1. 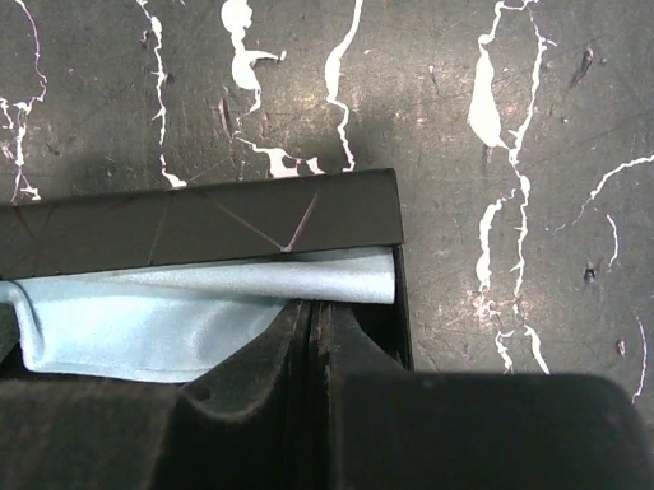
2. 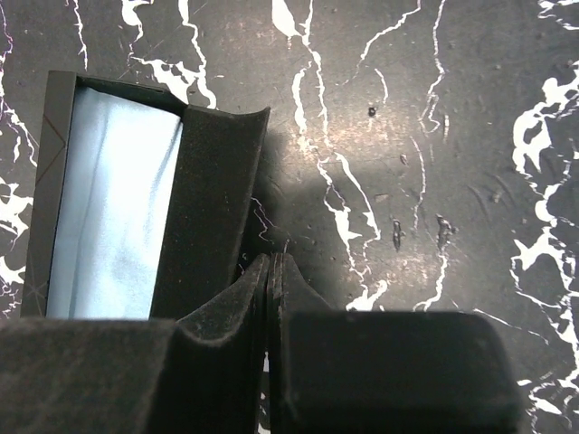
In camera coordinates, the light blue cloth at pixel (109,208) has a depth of 156 mm.
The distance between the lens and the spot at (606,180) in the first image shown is 144 mm.
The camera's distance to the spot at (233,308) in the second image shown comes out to 86 mm.
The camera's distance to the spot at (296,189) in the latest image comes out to 166 mm.
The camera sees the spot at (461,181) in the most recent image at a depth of 162 mm.
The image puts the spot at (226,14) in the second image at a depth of 159 mm.
